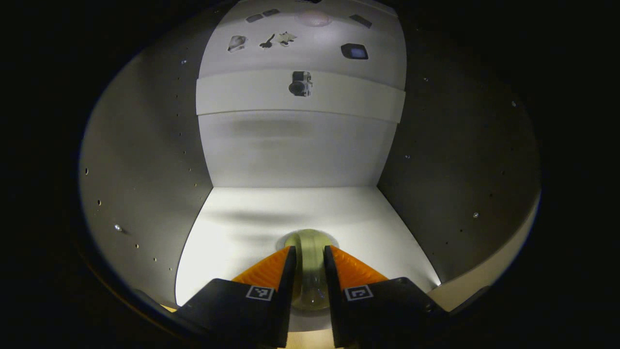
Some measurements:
**Question:** how far away is the spot at (229, 92) from the camera in this shot
(in millimetres) Number only.
**Answer:** 189

**Question:** how far is the spot at (329, 146) from the spot at (388, 243) in real life
(in millimetres) Number only.
**Answer:** 214

**Question:** Say which is more distant from the camera: the spot at (333, 103) or the spot at (302, 171).
**Answer:** spot at (302, 171)

